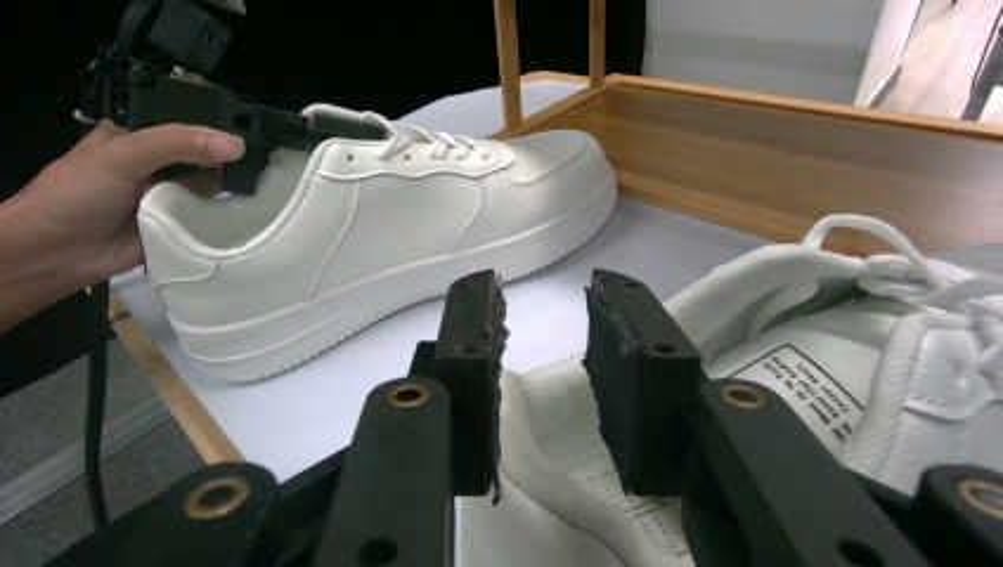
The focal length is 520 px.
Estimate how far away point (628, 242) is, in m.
0.342
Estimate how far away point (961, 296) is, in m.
0.142
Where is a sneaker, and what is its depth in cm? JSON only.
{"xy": [377, 218], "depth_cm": 27.1}
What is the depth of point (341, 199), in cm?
25.9
